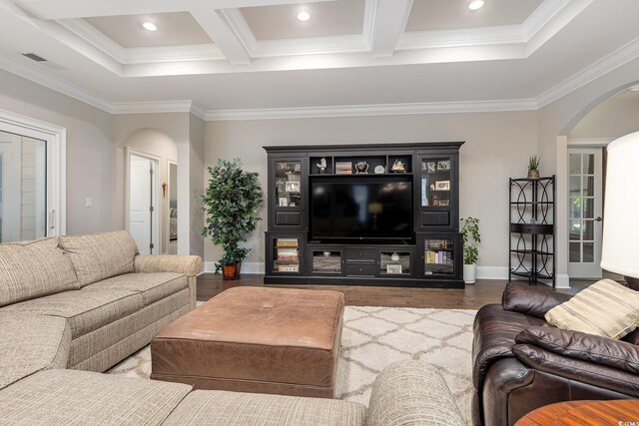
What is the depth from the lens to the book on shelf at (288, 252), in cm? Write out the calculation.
Edge pixels: (277, 251), (297, 251)
Actual span across the view ≈ 31.0 cm
Span in the image = 297 - 277 = 20 px
Focal length ≈ 300 px
Distance = focal length · actual span / span in the image = 300 · 31.0 / 20 = 465.0 cm
